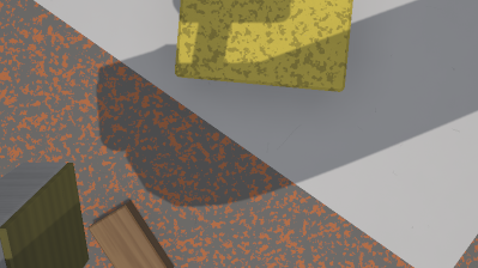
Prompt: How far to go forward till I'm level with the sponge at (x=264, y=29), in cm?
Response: 23.4

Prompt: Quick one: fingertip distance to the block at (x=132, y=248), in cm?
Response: 27.5

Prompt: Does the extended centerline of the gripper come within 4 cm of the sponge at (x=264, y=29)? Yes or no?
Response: yes

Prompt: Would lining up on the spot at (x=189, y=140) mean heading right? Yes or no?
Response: no

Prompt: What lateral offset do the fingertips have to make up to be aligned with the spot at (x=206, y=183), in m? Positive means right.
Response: -0.070

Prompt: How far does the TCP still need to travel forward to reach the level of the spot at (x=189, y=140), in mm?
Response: 237

